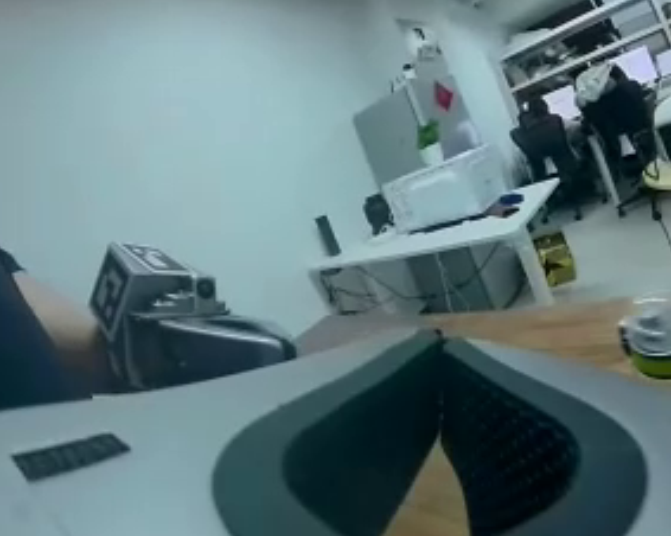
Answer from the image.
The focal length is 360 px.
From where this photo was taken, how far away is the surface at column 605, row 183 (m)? That's 2.3 meters.
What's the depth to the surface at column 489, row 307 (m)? Approximately 2.0 meters.
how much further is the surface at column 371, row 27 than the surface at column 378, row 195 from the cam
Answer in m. Roughly 0.4 meters farther from the camera.
